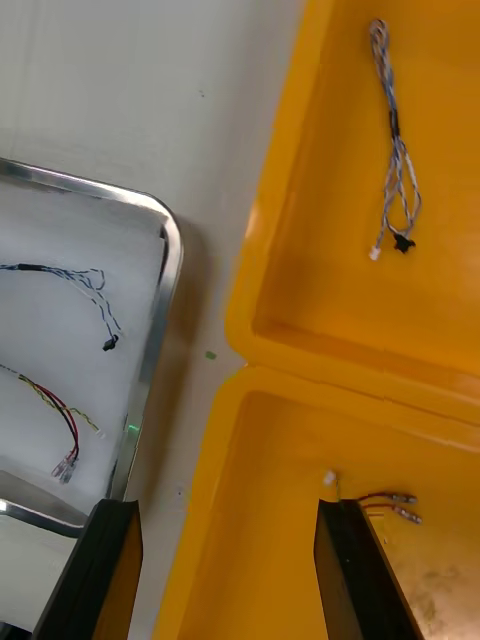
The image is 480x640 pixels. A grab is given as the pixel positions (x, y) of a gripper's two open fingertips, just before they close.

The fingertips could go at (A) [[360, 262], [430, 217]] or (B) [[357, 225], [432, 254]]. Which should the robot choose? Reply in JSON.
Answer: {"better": "B", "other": "slips"}

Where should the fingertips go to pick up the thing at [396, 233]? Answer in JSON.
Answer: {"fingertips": [[356, 226], [431, 258]]}

